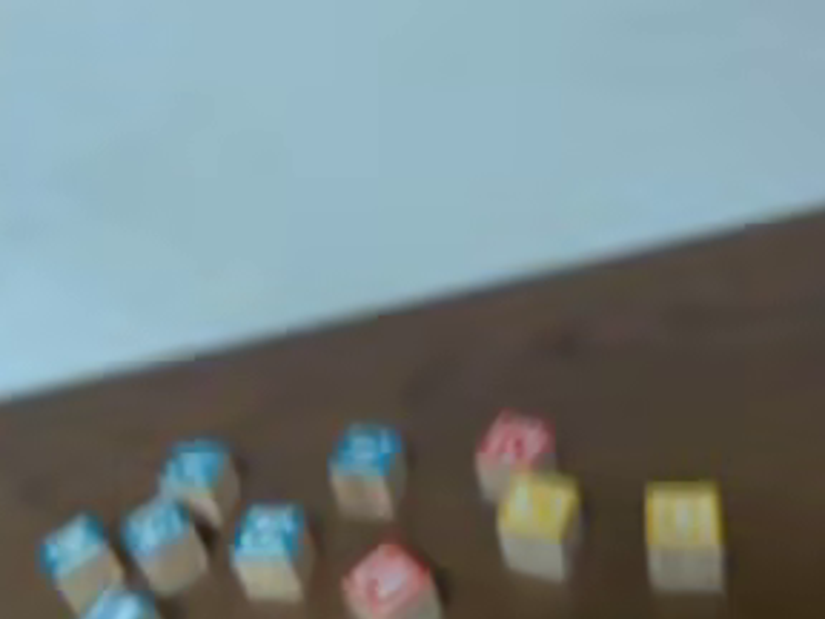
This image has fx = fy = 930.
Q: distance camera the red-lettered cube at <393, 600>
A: 40.1 centimeters.
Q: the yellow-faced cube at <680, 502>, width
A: 2.9 centimeters.
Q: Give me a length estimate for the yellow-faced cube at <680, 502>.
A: 4.6 centimeters.
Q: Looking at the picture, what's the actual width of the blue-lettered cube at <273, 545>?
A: 3.7 centimeters.
